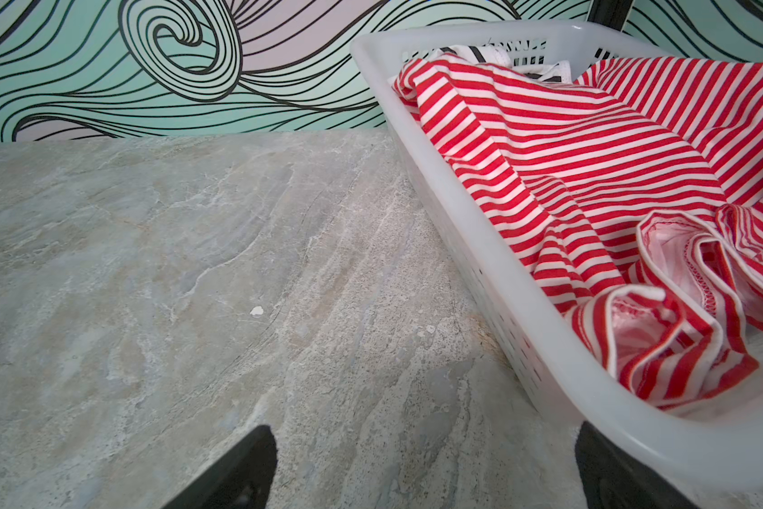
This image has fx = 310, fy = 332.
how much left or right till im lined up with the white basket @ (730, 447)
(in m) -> The off-center distance of the white basket @ (730, 447) from the gripper centerline is 0.081 metres right.
